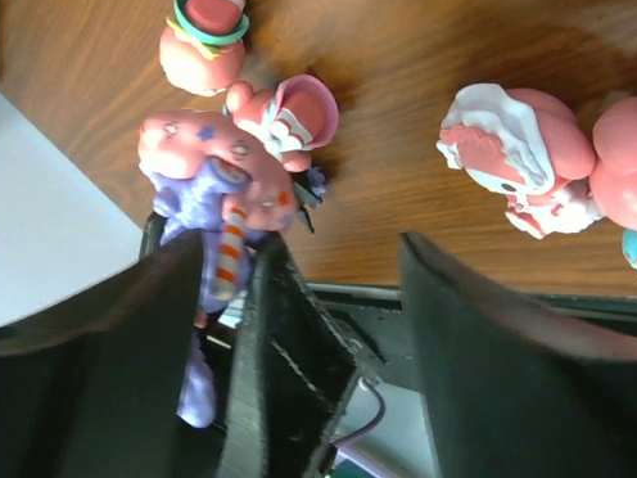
How much jaw opening does the pink bunny-eared toy at <518, 141> require in metres?
Answer: 0.037 metres
Give the true size of the pink bunny-eared toy at <518, 141> along its longest axis. In metres, please.
Answer: 0.066 metres
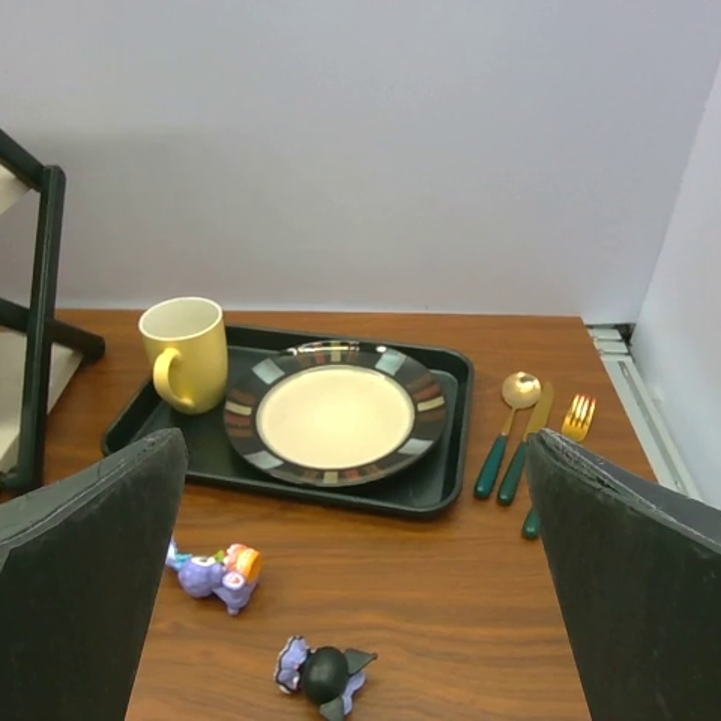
Give the true size of the mug at <184, 329> along its longest axis. In metres, please.
Answer: 0.120 metres
